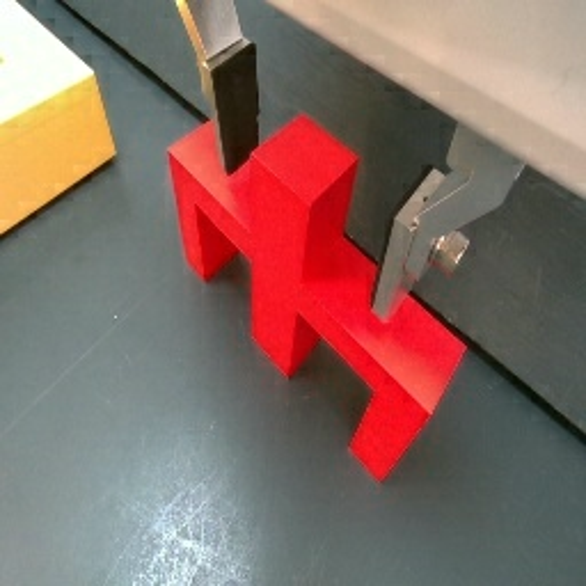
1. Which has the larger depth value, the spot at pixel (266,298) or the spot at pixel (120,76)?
the spot at pixel (120,76)
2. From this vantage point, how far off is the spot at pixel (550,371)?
0.199 meters
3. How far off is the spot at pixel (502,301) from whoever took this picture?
0.208 meters
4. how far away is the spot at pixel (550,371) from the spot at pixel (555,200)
0.072 meters
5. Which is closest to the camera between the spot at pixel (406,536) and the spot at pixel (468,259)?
the spot at pixel (406,536)
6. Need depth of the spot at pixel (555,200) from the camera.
0.194 meters
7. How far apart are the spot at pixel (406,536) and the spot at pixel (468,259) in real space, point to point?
0.124 meters
